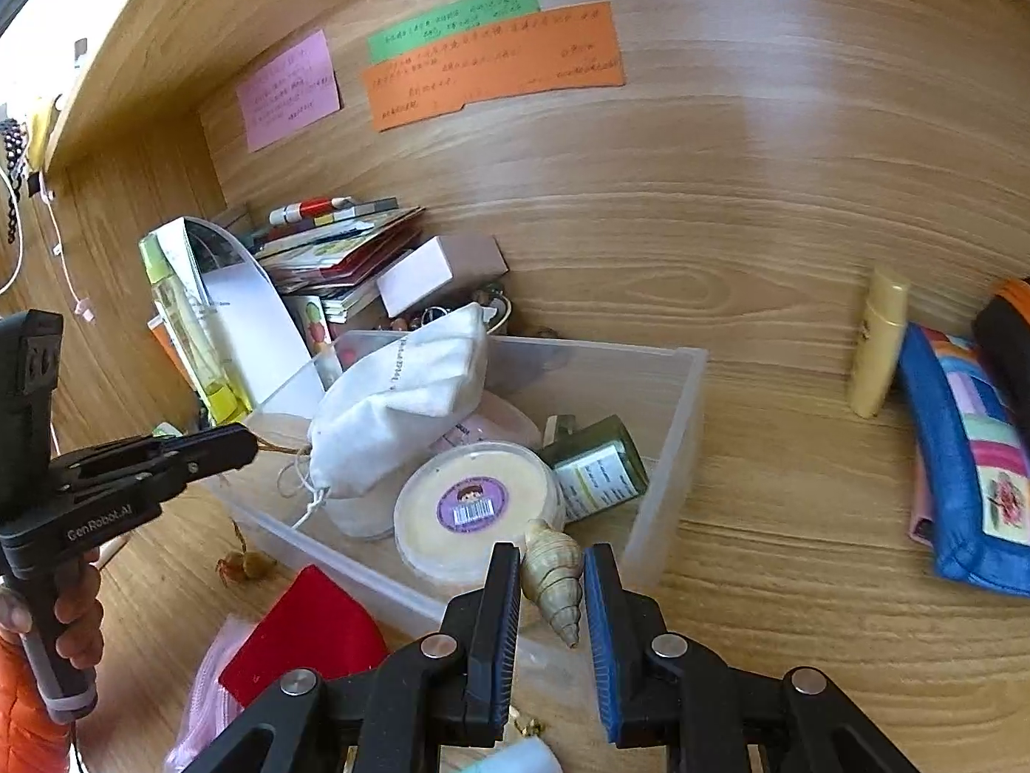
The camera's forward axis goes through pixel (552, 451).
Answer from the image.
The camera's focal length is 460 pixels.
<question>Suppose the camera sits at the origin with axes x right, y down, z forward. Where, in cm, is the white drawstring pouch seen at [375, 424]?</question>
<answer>(-7.4, -0.9, 18.6)</answer>
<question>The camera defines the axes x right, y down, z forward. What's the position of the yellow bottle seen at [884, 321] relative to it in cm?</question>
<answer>(20.3, -7.5, 21.2)</answer>
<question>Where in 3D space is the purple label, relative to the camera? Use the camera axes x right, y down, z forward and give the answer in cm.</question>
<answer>(-2.9, 2.3, 17.6)</answer>
